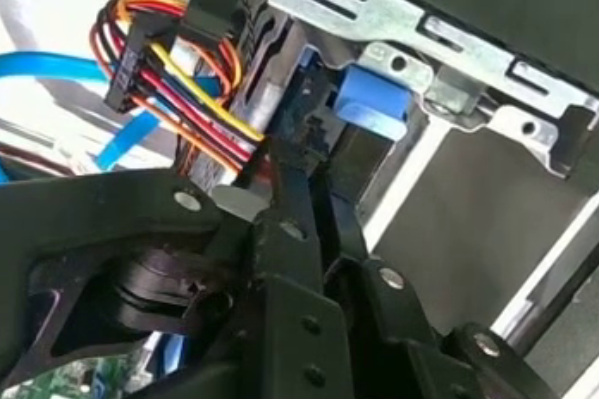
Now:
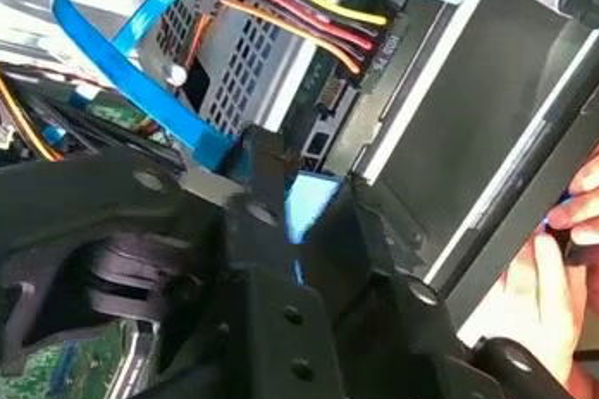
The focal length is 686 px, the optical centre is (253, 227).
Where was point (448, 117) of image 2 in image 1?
[459, 282]
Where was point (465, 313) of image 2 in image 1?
out of view
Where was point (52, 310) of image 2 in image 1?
on the gripper
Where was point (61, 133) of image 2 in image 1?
hidden
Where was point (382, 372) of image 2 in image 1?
on the gripper
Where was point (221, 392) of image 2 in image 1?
on the gripper
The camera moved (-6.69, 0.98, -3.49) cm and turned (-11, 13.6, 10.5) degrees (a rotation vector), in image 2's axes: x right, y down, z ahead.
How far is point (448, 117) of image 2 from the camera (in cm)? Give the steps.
Same point in image 1: (459, 282)
Lens distortion: small
Corrected for the turn = (459, 282) rotated by (11, -13.6, -10.5) degrees = (286, 128)
Disparity in x = 286 − 448 = -162 px
Pixels from centre = 286 − 253 = 33 px
Depth = (focal length × move right − pixels from centre × move ahead) ÷ disparity = (686 × (-6.69) − 33 × (-3.49)) ÷ (-162) = (-4589.34 − (-115.17)) ÷ (-162) = -4474.17 ÷ (-162) = 27.6 cm
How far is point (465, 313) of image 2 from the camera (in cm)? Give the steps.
Same point in image 1: out of view, so can't triangulate
Depth ≈ 26.1 cm
